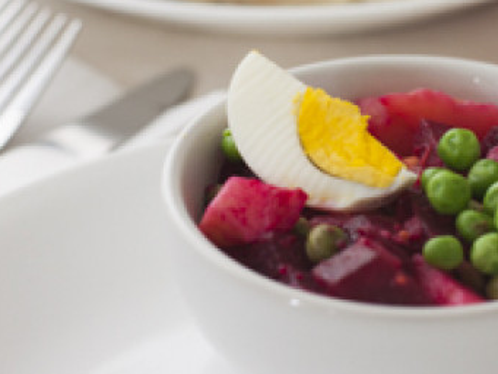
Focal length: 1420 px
1. For my depth test, please say which of the boiled egg wedge and the bowl rim at (425, 313) is the farther object.
boiled egg wedge
